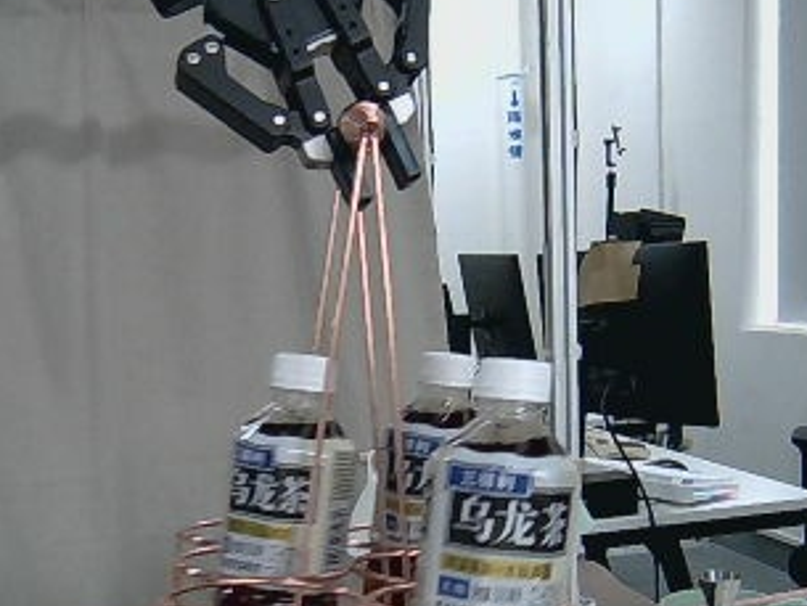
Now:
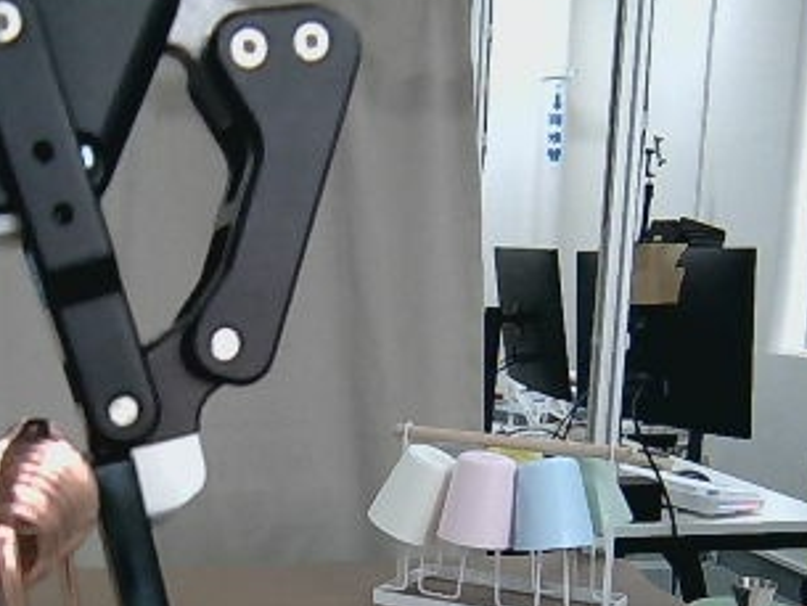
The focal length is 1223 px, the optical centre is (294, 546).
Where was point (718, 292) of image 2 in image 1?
[674, 287]
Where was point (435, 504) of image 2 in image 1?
hidden
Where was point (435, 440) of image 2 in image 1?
hidden
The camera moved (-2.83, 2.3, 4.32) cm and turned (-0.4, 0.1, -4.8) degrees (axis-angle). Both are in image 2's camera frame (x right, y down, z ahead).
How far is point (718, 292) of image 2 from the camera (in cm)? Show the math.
Same point in image 1: (674, 287)
Lens distortion: small
Without the rotation = (674, 287) rotated by (0.4, -0.1, 4.8) degrees = (693, 311)
Disparity in x = 693 − 718 = -25 px
Pixels from centre = 693 − 294 = 399 px
Depth = (focal length × move right − pixels from centre × move ahead) / disparity = (1223 × (-2.83) − 399 × 4.32) / (-25) = (-3461.09 − 1723.68) / (-25) = -5184.77 / (-25) = 207.4 cm
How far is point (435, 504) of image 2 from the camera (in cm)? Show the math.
Same point in image 1: hidden, so can't triangulate
Depth by eye ≈ 119.5 cm
